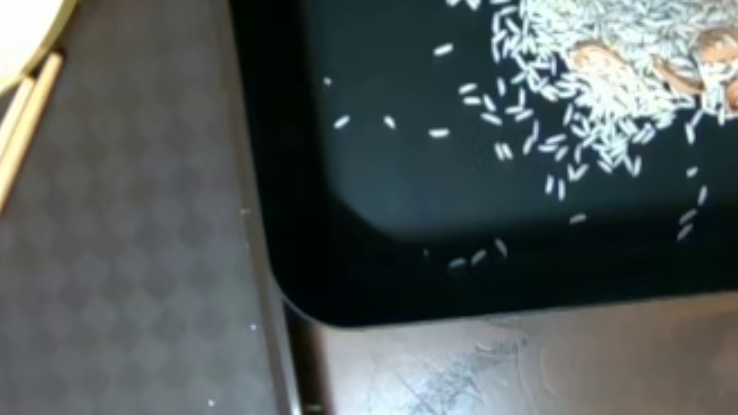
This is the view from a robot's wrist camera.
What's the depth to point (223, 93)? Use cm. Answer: approx. 27.0 cm
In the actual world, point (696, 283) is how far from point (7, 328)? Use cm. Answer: approx. 25.8 cm
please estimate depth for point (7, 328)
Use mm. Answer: approx. 302 mm
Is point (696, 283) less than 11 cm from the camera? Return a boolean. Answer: false
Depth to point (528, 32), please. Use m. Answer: approx. 0.241 m
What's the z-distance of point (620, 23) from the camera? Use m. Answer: approx. 0.233 m
